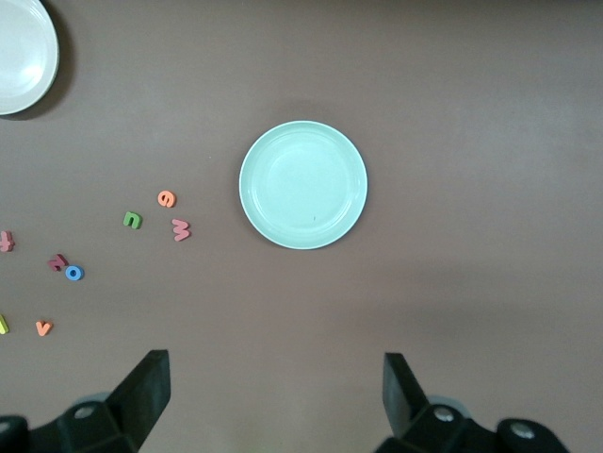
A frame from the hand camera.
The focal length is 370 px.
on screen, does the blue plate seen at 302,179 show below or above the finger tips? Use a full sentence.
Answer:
The blue plate seen at 302,179 appears above the finger tips in the 2D image.
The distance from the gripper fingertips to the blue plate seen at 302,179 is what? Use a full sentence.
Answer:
The straight-line distance between the gripper tips and the blue plate seen at 302,179 is 443 millimeters.
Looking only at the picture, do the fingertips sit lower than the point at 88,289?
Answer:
Yes.
